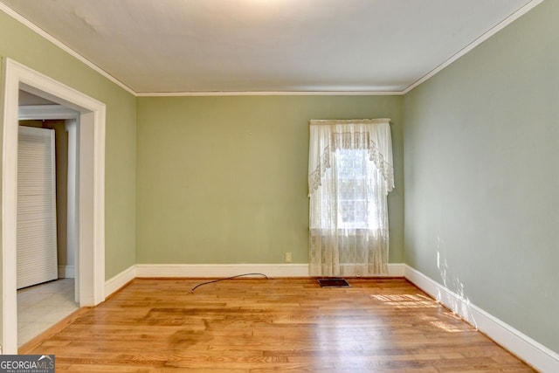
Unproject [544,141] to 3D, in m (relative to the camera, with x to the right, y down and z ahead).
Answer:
(1.78, -0.30, 1.70)

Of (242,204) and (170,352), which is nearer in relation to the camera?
(170,352)

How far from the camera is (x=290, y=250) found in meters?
3.50

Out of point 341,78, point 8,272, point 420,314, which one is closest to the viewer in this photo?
point 8,272

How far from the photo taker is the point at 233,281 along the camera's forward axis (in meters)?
3.38

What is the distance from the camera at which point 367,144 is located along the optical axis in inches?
133

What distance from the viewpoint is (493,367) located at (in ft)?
5.90

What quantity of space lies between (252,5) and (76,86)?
1911 millimetres

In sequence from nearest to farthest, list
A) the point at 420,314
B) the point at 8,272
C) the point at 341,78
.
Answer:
the point at 8,272 → the point at 420,314 → the point at 341,78

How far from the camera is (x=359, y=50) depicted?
239 centimetres

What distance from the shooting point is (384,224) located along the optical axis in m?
3.39

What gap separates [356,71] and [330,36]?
0.80 m

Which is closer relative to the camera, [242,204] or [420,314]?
[420,314]

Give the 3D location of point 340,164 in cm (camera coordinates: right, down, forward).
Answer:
(81, -29, 339)

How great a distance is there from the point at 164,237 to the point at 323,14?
10.4ft

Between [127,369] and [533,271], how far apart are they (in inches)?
115

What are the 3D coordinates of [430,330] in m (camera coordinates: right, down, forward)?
(1.33, 1.27, 2.23)

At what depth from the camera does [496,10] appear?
72.5 inches

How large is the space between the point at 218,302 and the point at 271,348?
0.99 m

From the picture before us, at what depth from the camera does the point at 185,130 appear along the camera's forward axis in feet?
11.5

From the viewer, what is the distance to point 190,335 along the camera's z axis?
216 centimetres

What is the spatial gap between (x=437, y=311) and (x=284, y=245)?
185 centimetres

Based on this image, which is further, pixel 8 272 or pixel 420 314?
pixel 420 314
